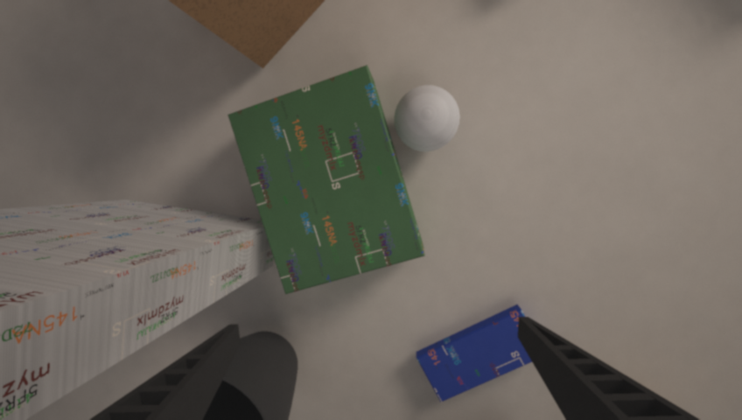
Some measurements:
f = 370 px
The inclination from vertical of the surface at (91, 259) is 0 deg.
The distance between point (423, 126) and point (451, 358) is 134 mm.
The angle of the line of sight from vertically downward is 8 deg.
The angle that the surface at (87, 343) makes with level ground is 90 deg.
